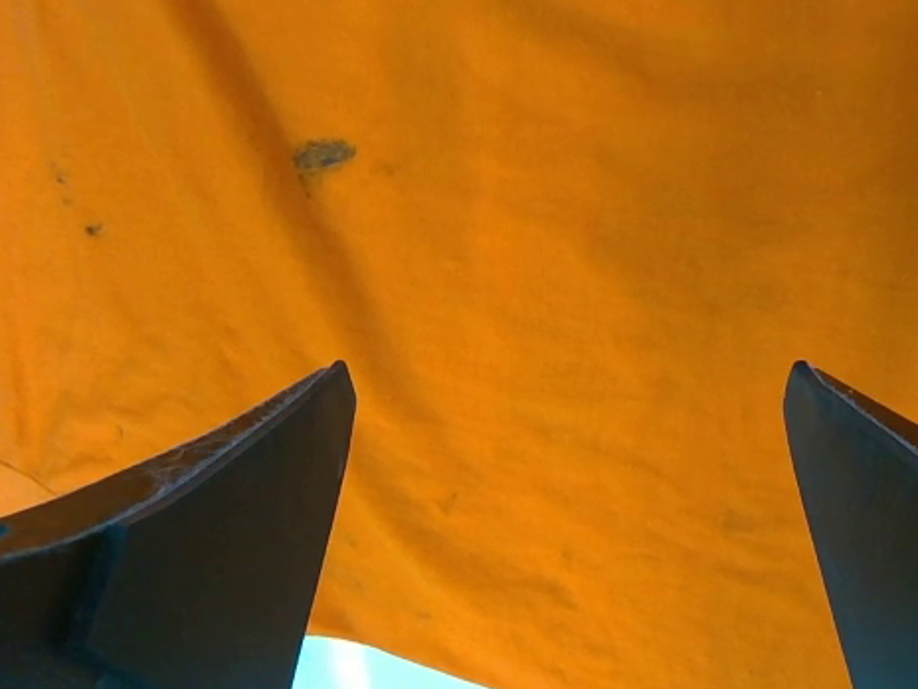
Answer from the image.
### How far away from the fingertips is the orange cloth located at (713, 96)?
89 mm

